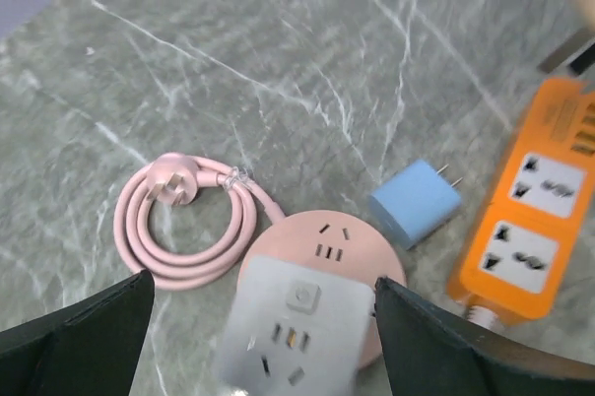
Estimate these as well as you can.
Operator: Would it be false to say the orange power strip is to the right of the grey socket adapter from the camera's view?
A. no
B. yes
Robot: A
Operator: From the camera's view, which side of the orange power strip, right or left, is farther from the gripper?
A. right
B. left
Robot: A
